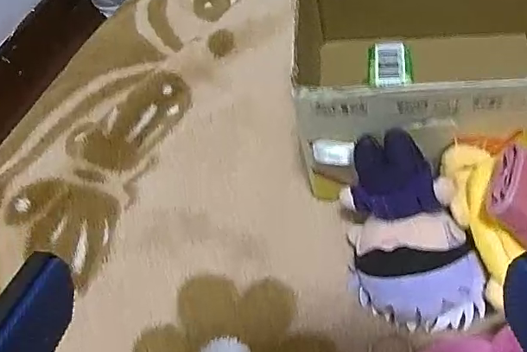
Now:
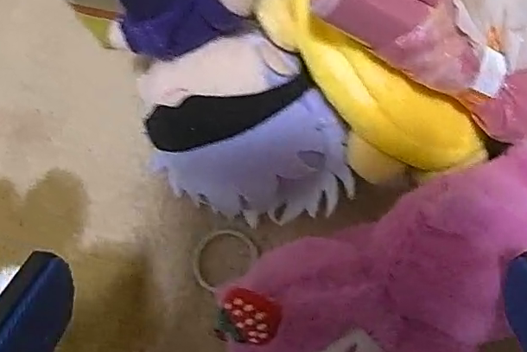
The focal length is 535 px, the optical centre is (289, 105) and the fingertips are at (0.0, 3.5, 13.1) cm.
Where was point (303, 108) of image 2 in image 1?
[466, 261]
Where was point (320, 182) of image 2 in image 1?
[463, 307]
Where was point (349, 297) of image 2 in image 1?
out of view
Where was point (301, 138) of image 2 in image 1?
[461, 279]
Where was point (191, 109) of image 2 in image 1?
[400, 254]
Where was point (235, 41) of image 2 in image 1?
[432, 216]
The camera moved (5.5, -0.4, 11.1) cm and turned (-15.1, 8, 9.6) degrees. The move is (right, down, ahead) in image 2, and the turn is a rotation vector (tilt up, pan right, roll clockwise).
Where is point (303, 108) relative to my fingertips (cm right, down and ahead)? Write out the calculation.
Same point in image 1: (466, 261)
Lens distortion: too large to triangulate
Depth by eye: about 16.2 cm
Right of the camera = (x - centre x) * depth / focal length = (303 - 289) * 16.2 / 535 = 0.4 cm
Down from the camera = (y - centre y) * depth / focal length = (108 - 105) * 16.2 / 535 = 0.1 cm
From the fingertips = (right, down, depth) - fingertips = (0.4, 0.1, 16.2) - (0.0, 3.5, 13.1) = (0.4, -3.4, 3.1) cm
Between the fingers? no
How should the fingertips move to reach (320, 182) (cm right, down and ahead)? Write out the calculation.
Same point in image 1: (463, 307)
Lens distortion: too large to triangulate
Depth by eye: about 17.5 cm
Right of the camera = (x - centre x) * depth / focal length = (320 - 289) * 17.5 / 535 = 1.0 cm
Down from the camera = (y - centre y) * depth / focal length = (182 - 105) * 17.5 / 535 = 2.5 cm
From the fingertips = (right, down, depth) - fingertips = (1.0, 2.5, 17.5) - (0.0, 3.5, 13.1) = (1.0, -1.0, 4.4) cm
Between the fingers? no
